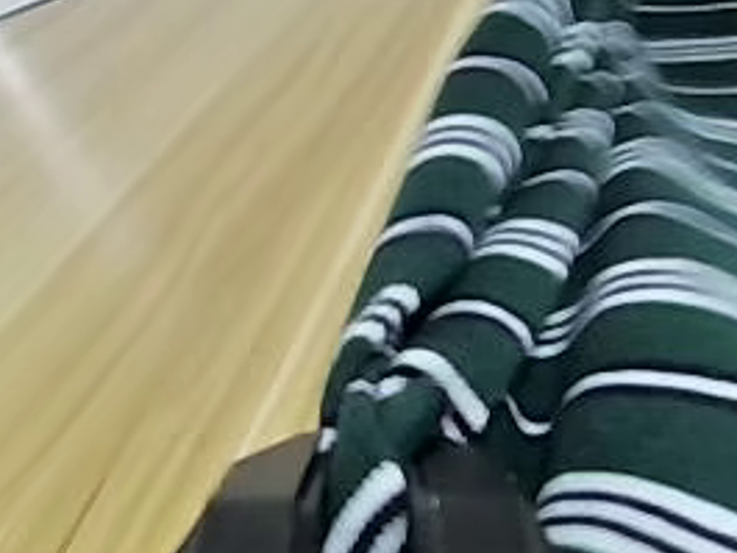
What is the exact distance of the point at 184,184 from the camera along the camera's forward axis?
319 millimetres

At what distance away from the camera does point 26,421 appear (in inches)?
8.59

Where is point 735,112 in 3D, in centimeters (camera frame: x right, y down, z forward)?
(8.4, -3.7, 19.9)

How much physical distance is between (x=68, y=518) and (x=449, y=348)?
0.387 ft

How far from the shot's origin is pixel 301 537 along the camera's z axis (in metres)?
0.070

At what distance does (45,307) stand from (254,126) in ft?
0.390

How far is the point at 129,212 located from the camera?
31.3 centimetres

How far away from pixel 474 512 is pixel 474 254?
5.5cm

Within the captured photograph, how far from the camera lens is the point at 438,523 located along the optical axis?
0.071 metres

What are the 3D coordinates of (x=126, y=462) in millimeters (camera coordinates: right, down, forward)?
(-56, 43, 191)

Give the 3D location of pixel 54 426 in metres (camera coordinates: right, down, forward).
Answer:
(-0.081, 0.039, 0.213)

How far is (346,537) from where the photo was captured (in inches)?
3.02

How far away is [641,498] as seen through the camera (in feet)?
0.352

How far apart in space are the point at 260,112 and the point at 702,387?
27.1 centimetres

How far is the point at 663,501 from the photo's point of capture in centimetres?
10.7

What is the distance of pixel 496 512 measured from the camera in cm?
7.4
